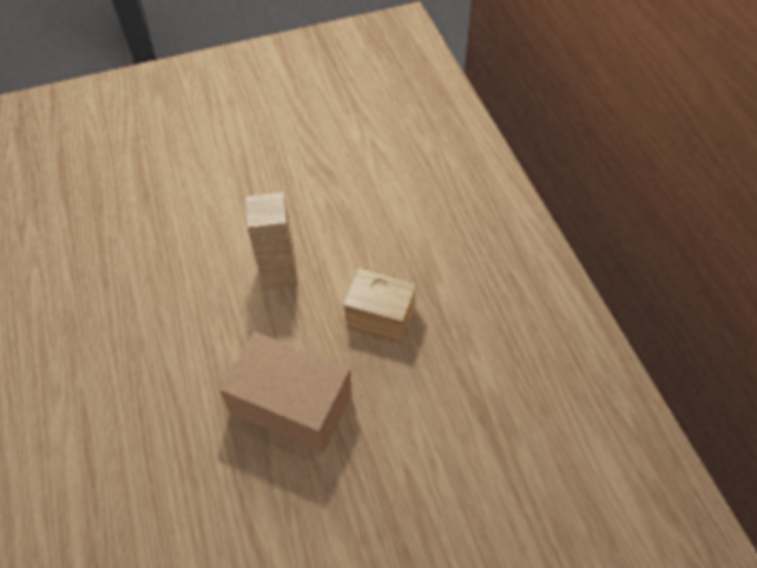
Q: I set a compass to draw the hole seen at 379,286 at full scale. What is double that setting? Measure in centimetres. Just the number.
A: 2.2
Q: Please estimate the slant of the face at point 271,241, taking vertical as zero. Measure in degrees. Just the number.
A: 0
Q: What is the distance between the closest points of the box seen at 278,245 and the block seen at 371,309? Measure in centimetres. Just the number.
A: 7.8
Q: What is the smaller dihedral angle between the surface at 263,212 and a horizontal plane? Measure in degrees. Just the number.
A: 0
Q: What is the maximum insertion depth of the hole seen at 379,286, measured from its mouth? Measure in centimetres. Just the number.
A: 0.4
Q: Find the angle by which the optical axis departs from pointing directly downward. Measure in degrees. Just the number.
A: 32
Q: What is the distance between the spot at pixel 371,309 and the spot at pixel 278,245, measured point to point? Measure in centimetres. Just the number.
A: 13.2
